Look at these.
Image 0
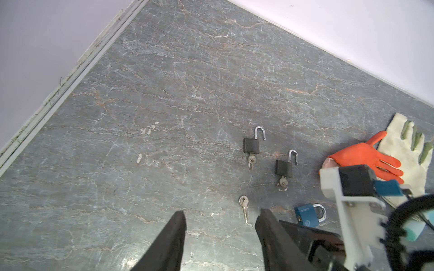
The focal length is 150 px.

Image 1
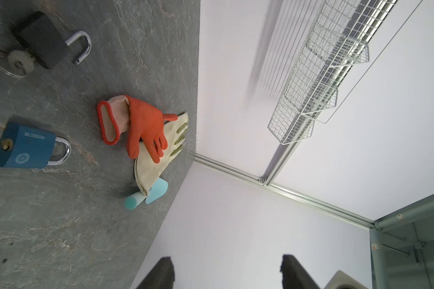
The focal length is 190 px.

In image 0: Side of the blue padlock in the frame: right.
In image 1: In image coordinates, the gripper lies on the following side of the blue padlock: right.
